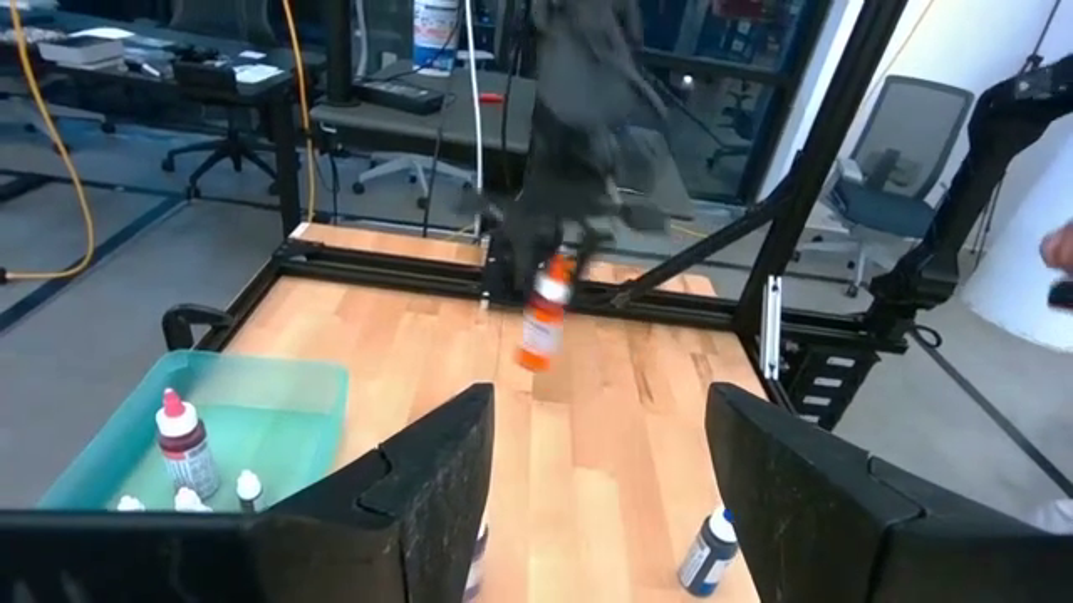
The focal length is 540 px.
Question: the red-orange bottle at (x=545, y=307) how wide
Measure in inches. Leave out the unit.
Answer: 1.4

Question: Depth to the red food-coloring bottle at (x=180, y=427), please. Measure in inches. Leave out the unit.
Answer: 17.6

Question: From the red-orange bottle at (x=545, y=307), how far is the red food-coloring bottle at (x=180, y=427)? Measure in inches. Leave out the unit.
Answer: 12.7

